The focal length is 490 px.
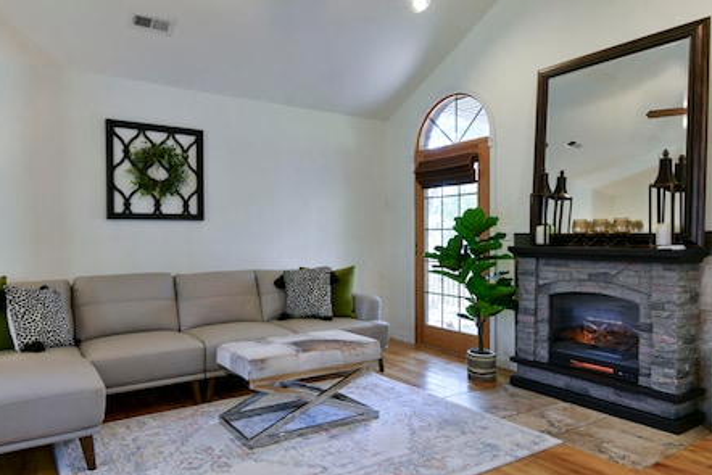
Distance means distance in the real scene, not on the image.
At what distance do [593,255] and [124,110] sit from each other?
3835 millimetres

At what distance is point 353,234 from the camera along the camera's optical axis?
555 centimetres

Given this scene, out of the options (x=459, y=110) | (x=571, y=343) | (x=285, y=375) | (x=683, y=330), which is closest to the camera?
(x=285, y=375)

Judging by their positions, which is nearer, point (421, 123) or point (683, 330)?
point (683, 330)

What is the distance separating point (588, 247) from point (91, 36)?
159 inches

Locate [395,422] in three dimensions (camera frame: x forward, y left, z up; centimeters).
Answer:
(318, -23, -116)

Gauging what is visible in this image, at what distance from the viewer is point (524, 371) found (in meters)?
4.05

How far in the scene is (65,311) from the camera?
3.23 meters

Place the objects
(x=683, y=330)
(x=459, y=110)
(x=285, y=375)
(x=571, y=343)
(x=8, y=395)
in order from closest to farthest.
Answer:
(x=8, y=395)
(x=285, y=375)
(x=683, y=330)
(x=571, y=343)
(x=459, y=110)

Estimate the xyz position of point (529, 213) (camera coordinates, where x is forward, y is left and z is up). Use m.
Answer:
(4.33, -1.42, 0.21)

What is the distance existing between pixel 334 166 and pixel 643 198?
287 cm

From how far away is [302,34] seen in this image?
421cm

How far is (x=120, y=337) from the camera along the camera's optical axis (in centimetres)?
341

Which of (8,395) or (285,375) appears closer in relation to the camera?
(8,395)

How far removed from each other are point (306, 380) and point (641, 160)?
2.73 m

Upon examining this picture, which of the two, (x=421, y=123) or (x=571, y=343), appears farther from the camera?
(x=421, y=123)

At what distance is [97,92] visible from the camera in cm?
389

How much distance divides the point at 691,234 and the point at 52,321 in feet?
13.6

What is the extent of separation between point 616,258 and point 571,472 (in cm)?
153

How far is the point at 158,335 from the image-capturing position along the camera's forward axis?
350 centimetres

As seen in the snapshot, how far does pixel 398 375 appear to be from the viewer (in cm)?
423

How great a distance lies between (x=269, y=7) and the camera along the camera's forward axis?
3.83 meters

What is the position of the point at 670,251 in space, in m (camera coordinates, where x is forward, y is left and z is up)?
(3.27, -1.90, -0.08)
